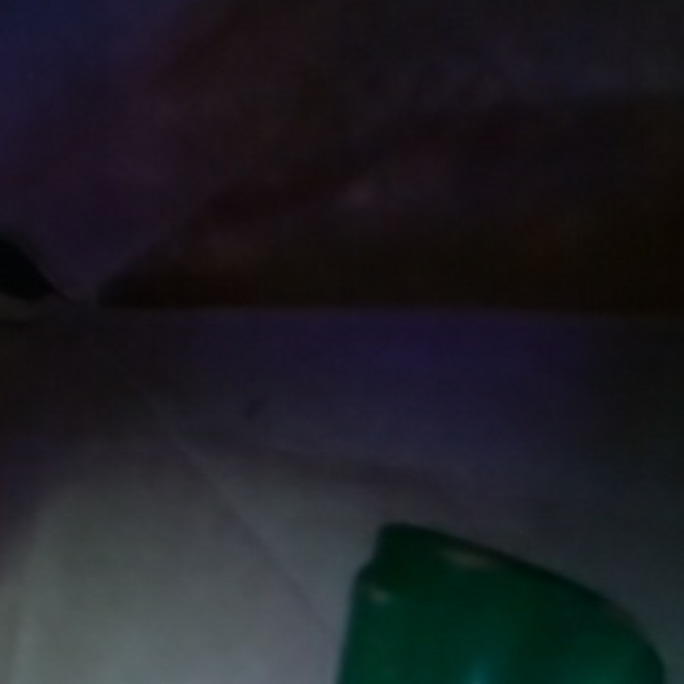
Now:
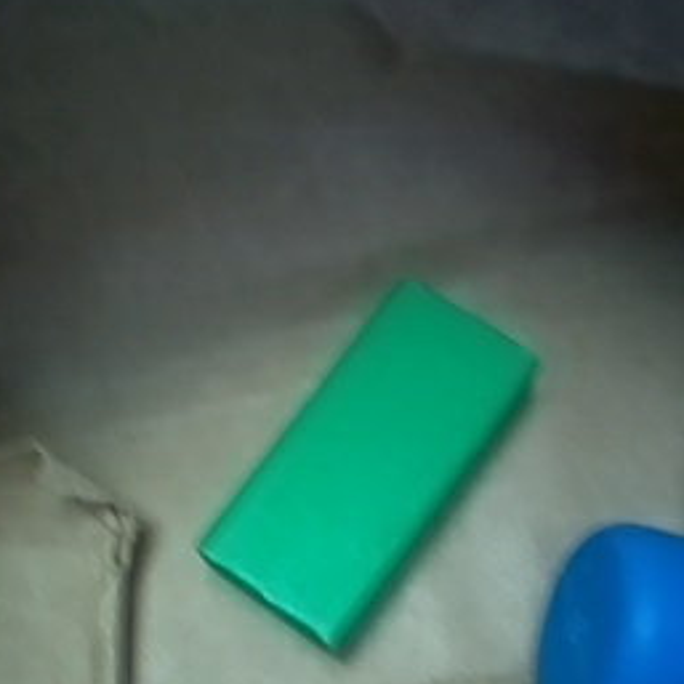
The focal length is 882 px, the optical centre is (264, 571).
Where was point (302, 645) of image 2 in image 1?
out of view
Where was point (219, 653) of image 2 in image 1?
out of view
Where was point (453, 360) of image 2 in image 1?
out of view
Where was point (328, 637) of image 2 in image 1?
out of view
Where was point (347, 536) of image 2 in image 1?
out of view
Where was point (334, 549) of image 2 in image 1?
out of view
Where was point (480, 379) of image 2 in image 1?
out of view
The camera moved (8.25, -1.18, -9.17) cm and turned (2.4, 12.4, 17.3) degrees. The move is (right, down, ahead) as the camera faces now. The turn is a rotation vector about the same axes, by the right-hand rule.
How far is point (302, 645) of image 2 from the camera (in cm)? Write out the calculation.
Match in image 1: out of view, so can't triangulate
Estimated depth ≈ 15.4 cm
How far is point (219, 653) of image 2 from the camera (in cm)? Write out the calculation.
Match in image 1: out of view, so can't triangulate
Estimated depth ≈ 15.5 cm
